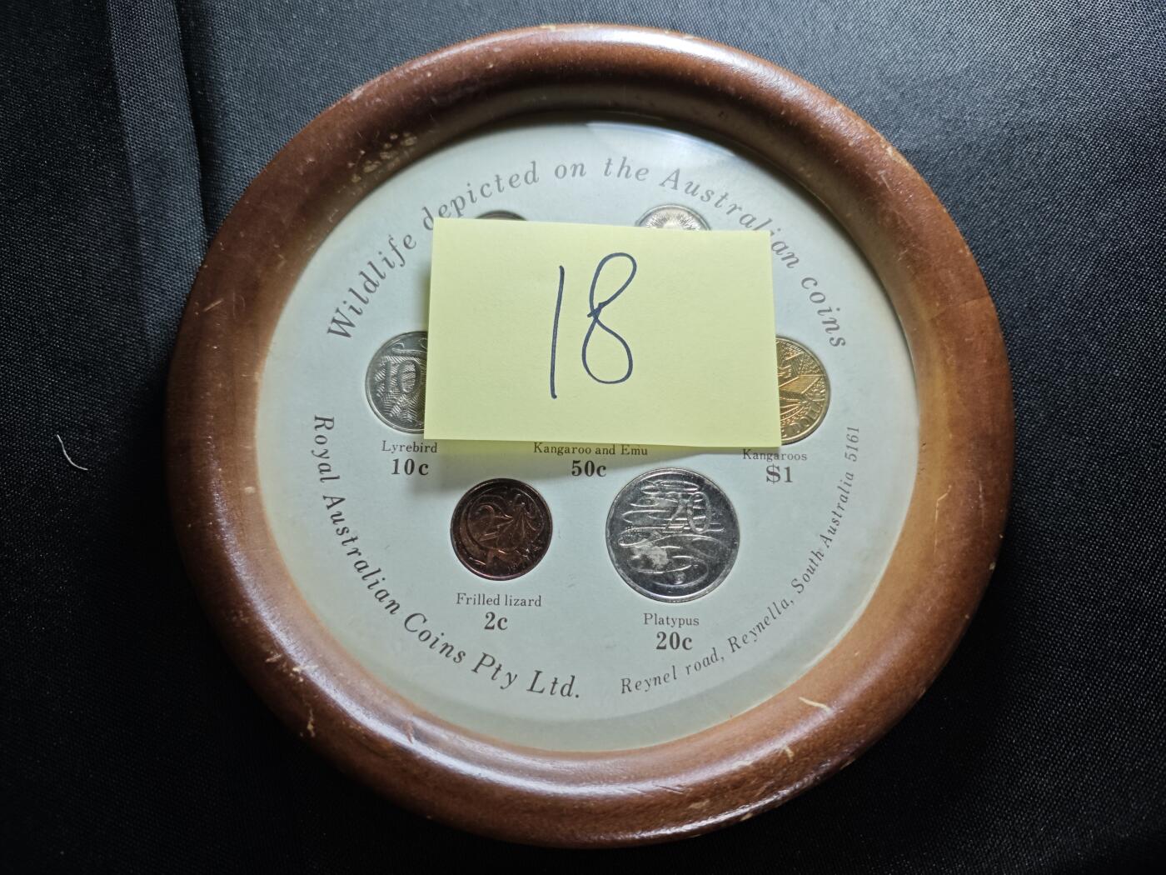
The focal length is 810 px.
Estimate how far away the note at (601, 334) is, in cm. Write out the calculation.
Edges: (428, 329), (775, 341)
Actual span ~ 7.6 cm
Apparent span = sqrt((775 - 428)**2 + (341 - 329)**2) = 347 px
Distance from the camera = focal length * actual span / apparent span = 810 * 7.6 / 347 = 17.7 cm
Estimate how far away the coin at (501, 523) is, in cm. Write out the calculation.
Edges: (450, 529), (552, 529)
Actual span ~ 2.2 cm
Apparent span = 552 - 450 = 102 px
Distance from the camera = focal length * actual span / apparent span = 810 * 2.2 / 102 = 17.5 cm
